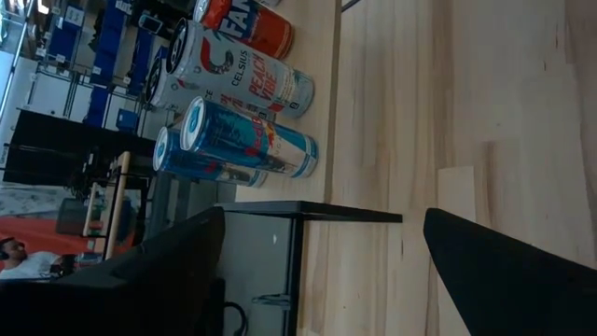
the white can at pixel x=210, y=61 longest dimension: 15.6 centimetres.
width of the white can at pixel x=210, y=61: 5.1 centimetres.
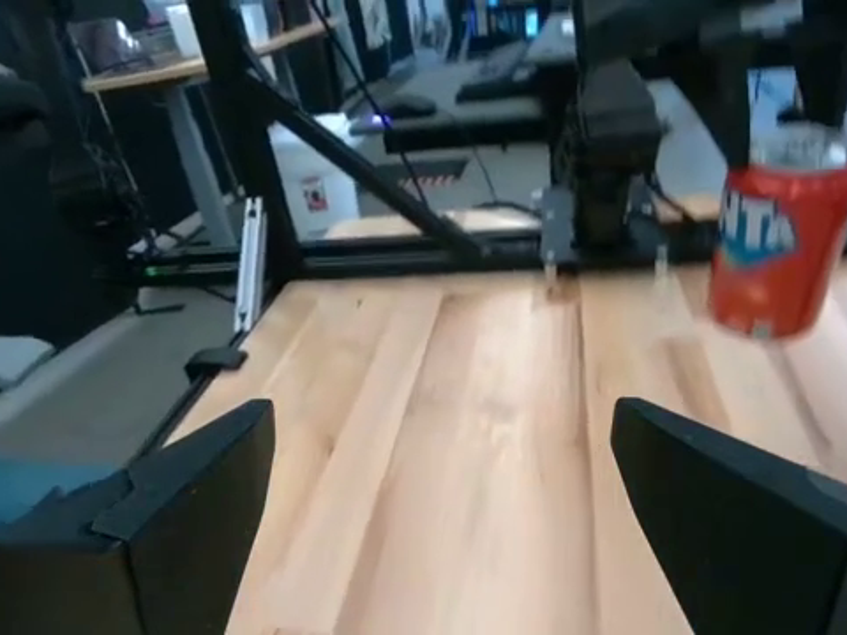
the red canned beverage at pixel x=791, y=196 longest dimension: 12.1 centimetres.
